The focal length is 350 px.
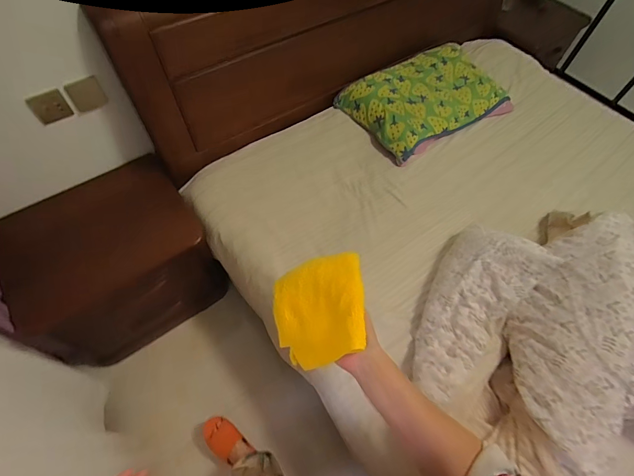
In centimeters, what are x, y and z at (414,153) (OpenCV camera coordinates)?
(38.5, -33.0, 137.4)

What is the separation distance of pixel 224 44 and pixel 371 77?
61.2 cm

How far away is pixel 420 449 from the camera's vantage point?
0.44 m

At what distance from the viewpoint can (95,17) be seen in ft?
2.82

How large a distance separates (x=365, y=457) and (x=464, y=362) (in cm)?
40.1

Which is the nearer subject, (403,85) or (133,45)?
(133,45)

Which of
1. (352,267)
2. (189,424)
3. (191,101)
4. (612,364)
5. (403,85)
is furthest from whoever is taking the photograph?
(403,85)

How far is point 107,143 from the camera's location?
1157 millimetres

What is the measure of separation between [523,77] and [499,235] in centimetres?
105.4

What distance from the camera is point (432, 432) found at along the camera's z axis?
0.44 meters

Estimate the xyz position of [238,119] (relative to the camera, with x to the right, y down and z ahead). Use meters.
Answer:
(-0.285, -0.430, 1.270)

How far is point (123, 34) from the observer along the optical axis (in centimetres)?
90.5

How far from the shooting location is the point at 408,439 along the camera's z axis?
0.45 metres

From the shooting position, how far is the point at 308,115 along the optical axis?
4.811 feet

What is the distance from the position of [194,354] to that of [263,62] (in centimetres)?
108.2

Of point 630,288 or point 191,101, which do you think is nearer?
point 630,288

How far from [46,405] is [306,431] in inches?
33.39

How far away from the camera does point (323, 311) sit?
0.53m

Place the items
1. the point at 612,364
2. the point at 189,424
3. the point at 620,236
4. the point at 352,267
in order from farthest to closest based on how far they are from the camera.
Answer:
1. the point at 189,424
2. the point at 620,236
3. the point at 612,364
4. the point at 352,267

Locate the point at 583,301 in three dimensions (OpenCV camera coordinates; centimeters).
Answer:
(64.1, 15.3, 84.2)

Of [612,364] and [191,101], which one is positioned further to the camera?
[191,101]

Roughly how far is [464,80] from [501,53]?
399 millimetres

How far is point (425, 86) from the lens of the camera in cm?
143.3
